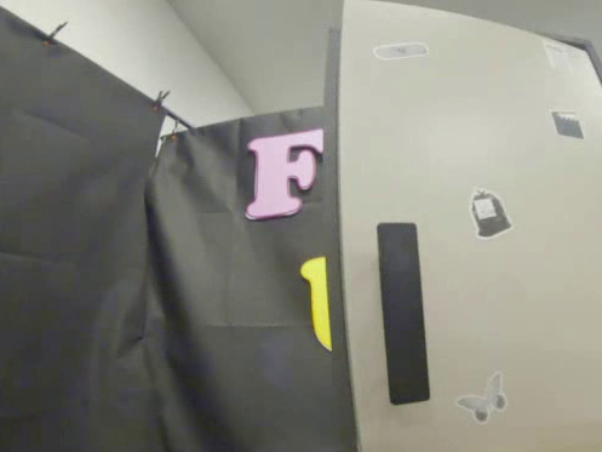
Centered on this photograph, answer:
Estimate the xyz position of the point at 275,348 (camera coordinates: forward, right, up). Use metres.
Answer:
(1.032, -0.083, -0.379)

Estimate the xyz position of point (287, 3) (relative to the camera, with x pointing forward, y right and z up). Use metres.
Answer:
(1.771, -0.175, 1.360)

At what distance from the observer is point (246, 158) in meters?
1.318

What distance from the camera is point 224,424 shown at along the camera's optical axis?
976mm

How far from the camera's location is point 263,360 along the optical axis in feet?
3.361

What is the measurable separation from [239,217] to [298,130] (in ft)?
1.302

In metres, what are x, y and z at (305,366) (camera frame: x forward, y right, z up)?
(0.992, -0.001, -0.428)

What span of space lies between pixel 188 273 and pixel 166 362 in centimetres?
31.8

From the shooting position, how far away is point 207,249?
1.203 meters

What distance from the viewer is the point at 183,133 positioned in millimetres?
1426

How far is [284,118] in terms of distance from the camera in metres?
1.360

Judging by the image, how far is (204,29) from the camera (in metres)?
1.998

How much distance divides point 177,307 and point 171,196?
425 millimetres

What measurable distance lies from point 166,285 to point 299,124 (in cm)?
74.6

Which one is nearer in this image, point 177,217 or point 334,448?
point 334,448

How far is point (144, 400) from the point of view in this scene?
993 mm

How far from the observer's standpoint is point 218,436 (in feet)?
3.172

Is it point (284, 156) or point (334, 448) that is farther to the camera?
point (284, 156)

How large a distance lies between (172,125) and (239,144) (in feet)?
1.525
